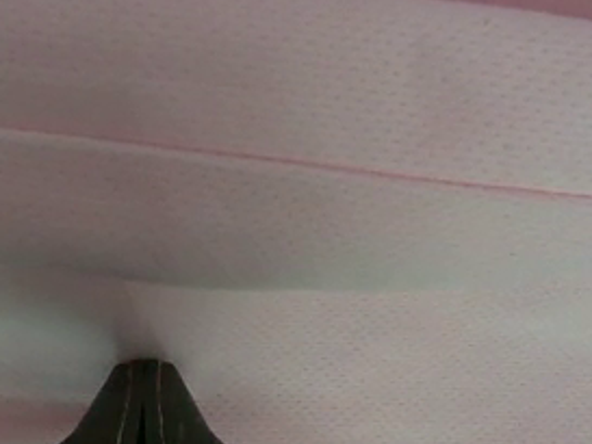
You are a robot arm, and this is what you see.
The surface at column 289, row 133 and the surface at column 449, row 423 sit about 2.8 in from each other.
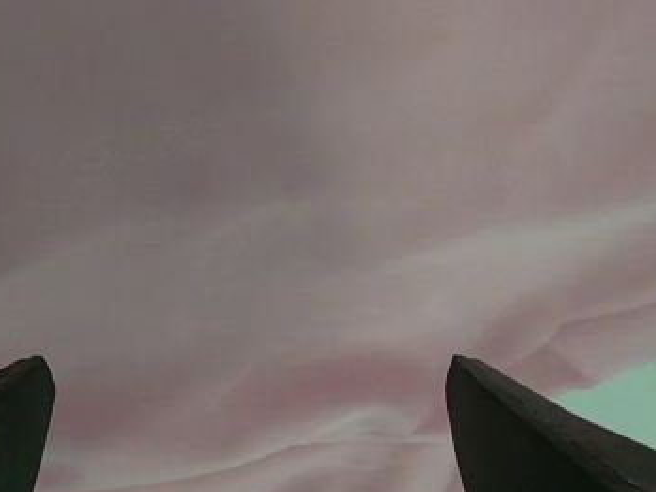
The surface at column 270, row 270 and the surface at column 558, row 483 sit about 4.2 in from each other.
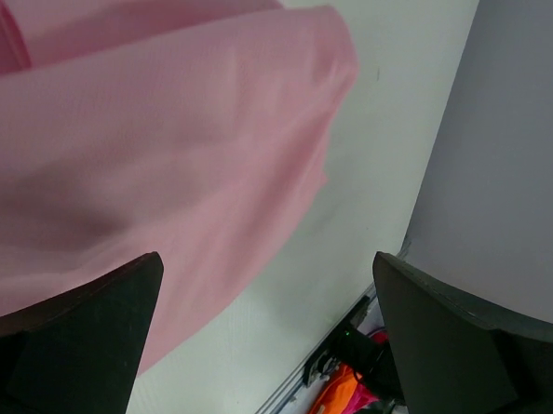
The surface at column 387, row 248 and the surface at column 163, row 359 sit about 20.1 in from each other.
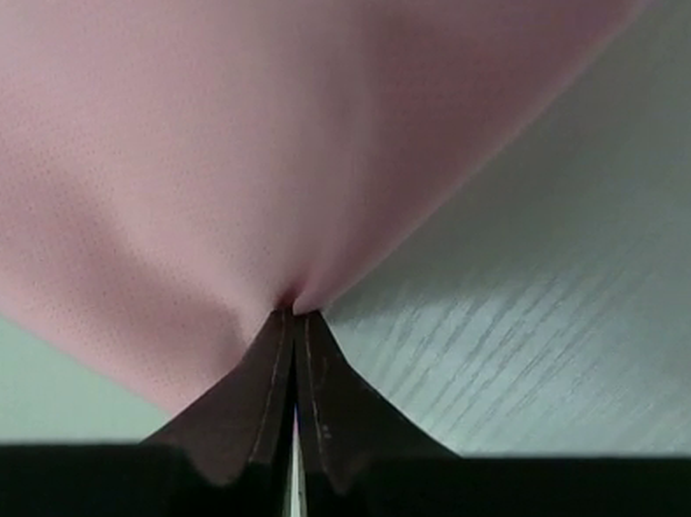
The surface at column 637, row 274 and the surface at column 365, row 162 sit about 2.1 in from each other.
